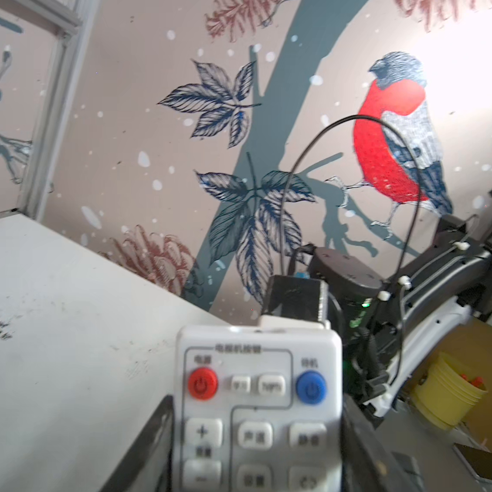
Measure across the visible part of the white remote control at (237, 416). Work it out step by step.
Actual size ≈ 4.4 cm
Opposite edges: (174, 416), (340, 418)
Apparent size = sqrt((340 - 174)^2 + (418 - 416)^2) = 166 px
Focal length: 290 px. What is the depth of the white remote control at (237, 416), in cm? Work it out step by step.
Distance from the camera = focal length * actual size / apparent size = 290 * 4.4 / 166 = 7.7 cm
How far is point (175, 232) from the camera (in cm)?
73.2
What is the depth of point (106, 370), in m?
0.455
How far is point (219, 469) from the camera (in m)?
0.076
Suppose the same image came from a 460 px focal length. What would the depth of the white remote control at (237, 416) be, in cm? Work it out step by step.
Distance from the camera = focal length * actual size / apparent size = 460 * 4.4 / 166 = 12.2 cm
